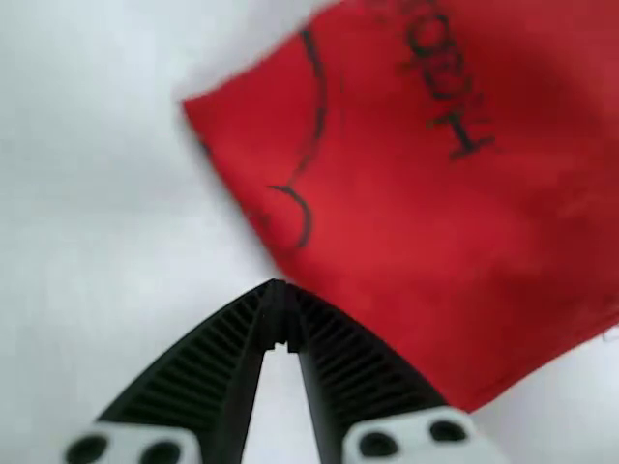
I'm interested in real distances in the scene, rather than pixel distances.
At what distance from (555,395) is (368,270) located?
106 mm

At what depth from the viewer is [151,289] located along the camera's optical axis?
7.14 inches

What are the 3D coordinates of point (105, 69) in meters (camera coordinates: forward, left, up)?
(0.156, 0.072, 0.058)

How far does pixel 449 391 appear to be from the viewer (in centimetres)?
18.1

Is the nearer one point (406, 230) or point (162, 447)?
point (162, 447)

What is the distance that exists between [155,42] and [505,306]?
0.164 m

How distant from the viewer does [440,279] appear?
0.172 m

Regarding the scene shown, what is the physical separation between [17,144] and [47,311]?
0.228 feet

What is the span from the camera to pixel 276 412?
0.652ft

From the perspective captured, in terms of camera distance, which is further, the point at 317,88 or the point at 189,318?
the point at 189,318

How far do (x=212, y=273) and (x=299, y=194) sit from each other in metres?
0.050

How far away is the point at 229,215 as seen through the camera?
171 millimetres

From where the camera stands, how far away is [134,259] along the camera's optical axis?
17.7cm

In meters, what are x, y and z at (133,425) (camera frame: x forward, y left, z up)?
(0.079, 0.032, -0.035)

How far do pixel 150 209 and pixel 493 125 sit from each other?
0.430 feet

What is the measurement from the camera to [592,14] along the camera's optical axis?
0.136 m

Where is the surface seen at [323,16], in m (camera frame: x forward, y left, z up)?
(0.145, -0.005, 0.072)

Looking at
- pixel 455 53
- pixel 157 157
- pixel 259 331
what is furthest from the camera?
pixel 157 157

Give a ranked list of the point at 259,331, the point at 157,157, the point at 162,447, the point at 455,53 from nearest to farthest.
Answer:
the point at 162,447, the point at 259,331, the point at 455,53, the point at 157,157

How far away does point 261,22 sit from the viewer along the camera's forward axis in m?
0.151

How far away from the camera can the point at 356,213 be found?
0.167 metres

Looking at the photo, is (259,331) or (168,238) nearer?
(259,331)

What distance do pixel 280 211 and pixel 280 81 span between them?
4.6 centimetres
